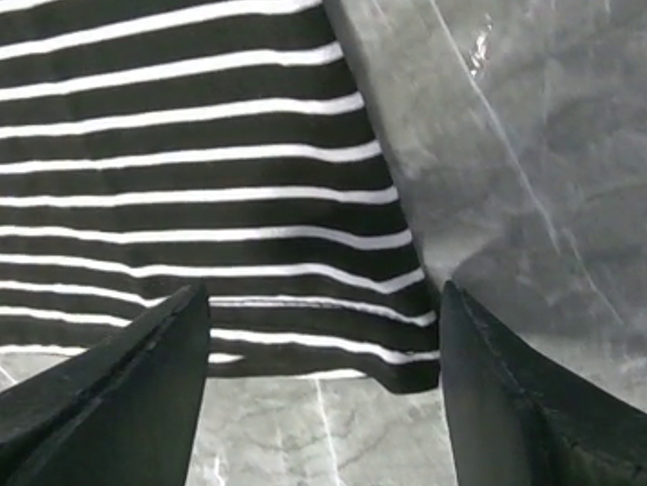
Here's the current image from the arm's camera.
The surface at (x=356, y=365) — depth?
Answer: 0.173 metres
The surface at (x=265, y=173) — depth?
Answer: 0.150 metres
The surface at (x=606, y=111) — depth?
Answer: 0.113 metres
The surface at (x=307, y=479) — depth?
Answer: 0.214 metres
The surface at (x=314, y=352) — depth?
Answer: 0.177 metres
The surface at (x=526, y=78) — depth?
Answer: 0.115 metres
